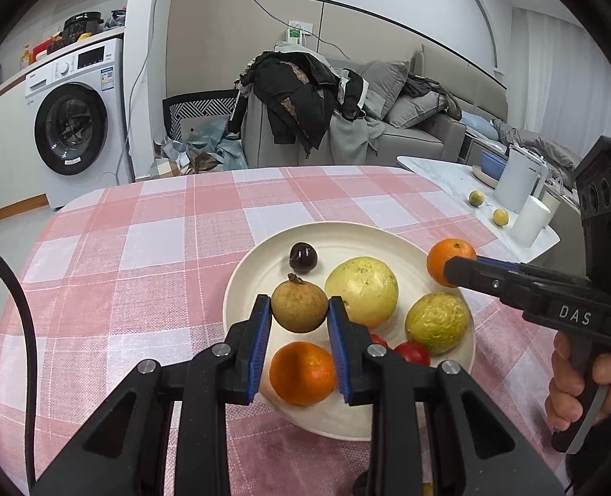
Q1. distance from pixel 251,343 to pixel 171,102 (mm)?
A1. Roughly 1686 millimetres.

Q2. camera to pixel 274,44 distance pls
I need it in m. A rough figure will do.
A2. Roughly 1.22 metres.

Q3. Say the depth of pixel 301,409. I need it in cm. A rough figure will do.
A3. Roughly 13 centimetres.

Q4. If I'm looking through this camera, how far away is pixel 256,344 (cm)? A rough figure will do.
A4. Roughly 9 centimetres.

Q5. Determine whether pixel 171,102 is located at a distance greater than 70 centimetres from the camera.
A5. Yes.

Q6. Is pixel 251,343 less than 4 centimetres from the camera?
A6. No.

